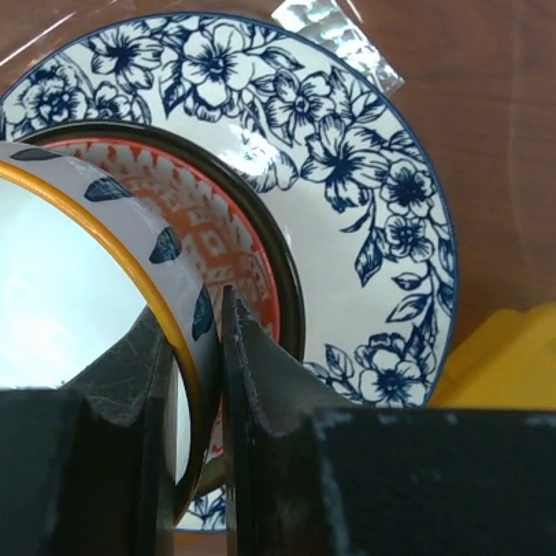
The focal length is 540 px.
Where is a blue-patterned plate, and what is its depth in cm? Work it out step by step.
Location: (338, 166)
Opposite edges: (75, 41), (455, 307)
Span in the image = √((455 − 75)² + (307 − 41)²) = 464 px
Actual span ≈ 18.3 cm
Distance = focal length × actual span ÷ span in the image = 540 × 18.3 ÷ 464 = 21.3 cm
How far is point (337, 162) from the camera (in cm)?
21.9
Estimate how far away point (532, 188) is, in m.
0.282
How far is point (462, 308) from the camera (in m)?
0.293
